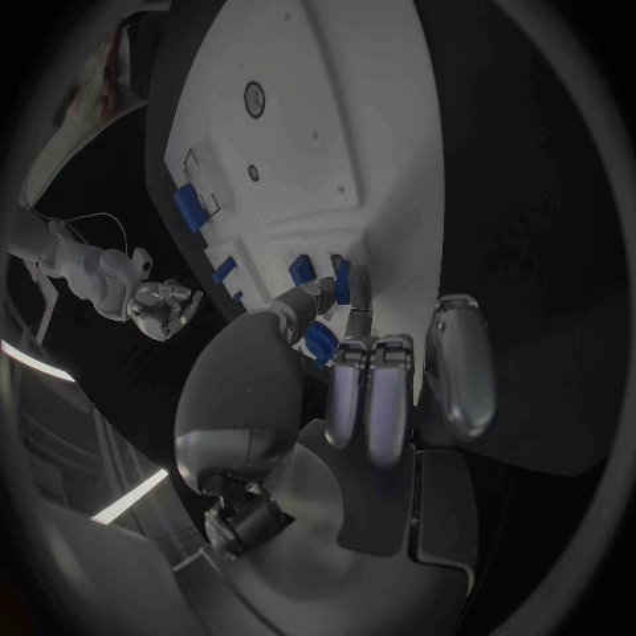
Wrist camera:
> How far off is the surface at (469, 289) from whoever took this picture (mm)? Digits only.
95
> between the surface at (252, 202) and the surface at (361, 245) which is further from camera
surface at (252, 202)
> please estimate depth for the surface at (300, 195)
Use mm. Digits only.
119
> Along the viewing direction, how far away is the surface at (280, 208) (mm)? Digits only.
138
